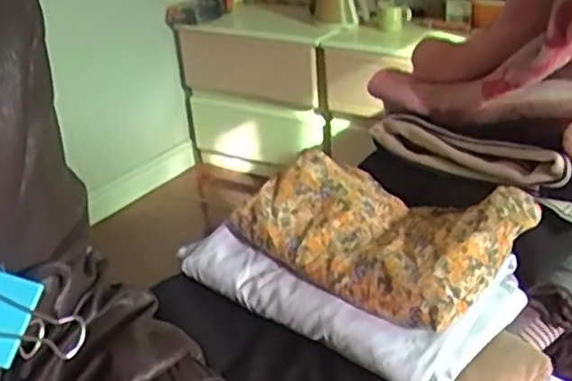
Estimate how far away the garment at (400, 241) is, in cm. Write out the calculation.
Edge pixels: (232, 212), (502, 265)
Physical span ~ 23.9 cm
Apparent span = sqrt((502 - 232)**2 + (265 - 212)**2) = 275 px
Focal length ~ 670 px
Depth = focal length * physical span / apparent span = 670 * 23.9 / 275 = 58.2 cm
